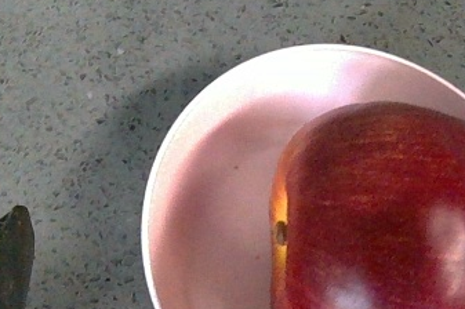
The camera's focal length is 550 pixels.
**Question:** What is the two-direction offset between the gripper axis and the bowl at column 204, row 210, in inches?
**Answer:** 0.3 inches to the left, then 2.3 inches down

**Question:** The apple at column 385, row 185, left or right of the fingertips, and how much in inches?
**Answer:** 1.4 inches to the right

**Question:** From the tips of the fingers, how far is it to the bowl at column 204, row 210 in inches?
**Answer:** 3.8 inches

